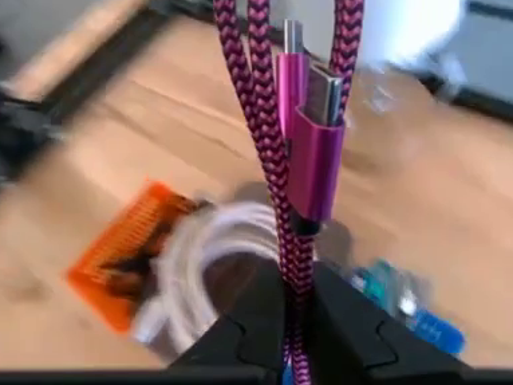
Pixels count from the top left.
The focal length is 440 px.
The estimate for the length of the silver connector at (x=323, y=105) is 1.0 cm.
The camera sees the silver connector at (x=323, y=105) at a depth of 8.1 cm.
